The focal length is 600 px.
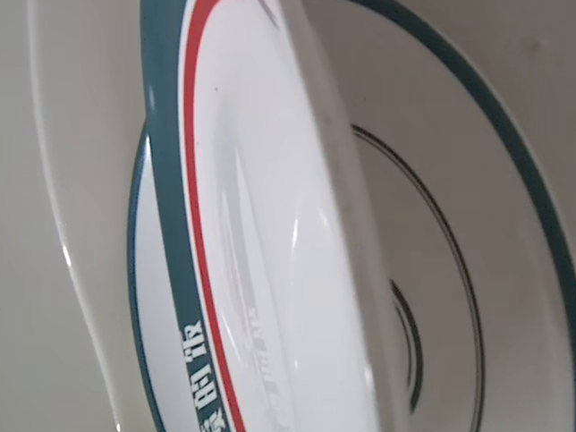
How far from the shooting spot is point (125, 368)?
26.1 centimetres

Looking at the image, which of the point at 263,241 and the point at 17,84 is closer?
the point at 263,241

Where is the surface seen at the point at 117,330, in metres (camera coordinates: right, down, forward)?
(-0.064, 0.041, 0.256)

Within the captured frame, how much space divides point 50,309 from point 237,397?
96 mm

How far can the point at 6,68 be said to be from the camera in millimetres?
211

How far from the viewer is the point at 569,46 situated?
120mm

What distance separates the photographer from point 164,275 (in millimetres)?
194

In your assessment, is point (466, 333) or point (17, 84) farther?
point (17, 84)

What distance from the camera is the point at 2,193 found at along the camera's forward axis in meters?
0.222

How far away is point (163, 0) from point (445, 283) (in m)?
0.098

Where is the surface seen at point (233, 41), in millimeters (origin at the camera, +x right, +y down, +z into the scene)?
(-10, -34, 127)

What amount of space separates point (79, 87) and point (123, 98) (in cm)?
1.5

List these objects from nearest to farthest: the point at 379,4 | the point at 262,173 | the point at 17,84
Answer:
the point at 262,173 → the point at 379,4 → the point at 17,84

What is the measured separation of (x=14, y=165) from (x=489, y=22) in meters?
0.164

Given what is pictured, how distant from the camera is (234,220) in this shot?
15.6 centimetres

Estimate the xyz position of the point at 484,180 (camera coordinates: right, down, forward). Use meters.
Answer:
(0.048, -0.008, 0.141)

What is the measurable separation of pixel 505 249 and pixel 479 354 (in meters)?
0.028

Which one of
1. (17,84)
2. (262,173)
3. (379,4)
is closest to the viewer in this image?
(262,173)

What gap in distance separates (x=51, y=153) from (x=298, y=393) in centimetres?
13.3

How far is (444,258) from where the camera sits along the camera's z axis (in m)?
0.155

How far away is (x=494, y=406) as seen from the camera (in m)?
0.149

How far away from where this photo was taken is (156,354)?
0.221m
